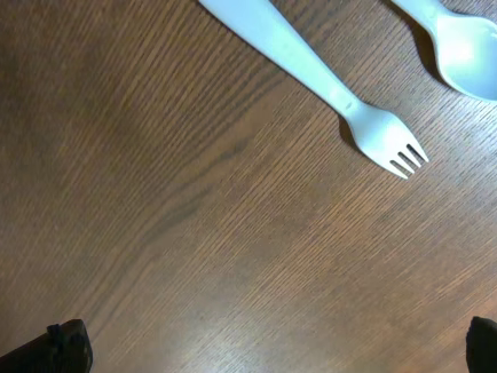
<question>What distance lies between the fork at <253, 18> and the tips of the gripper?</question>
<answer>around 5.9in</answer>
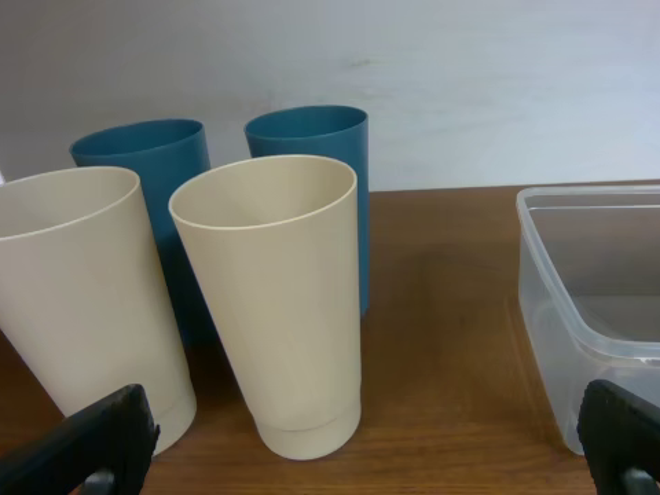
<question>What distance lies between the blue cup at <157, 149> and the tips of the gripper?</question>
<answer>around 9.9in</answer>
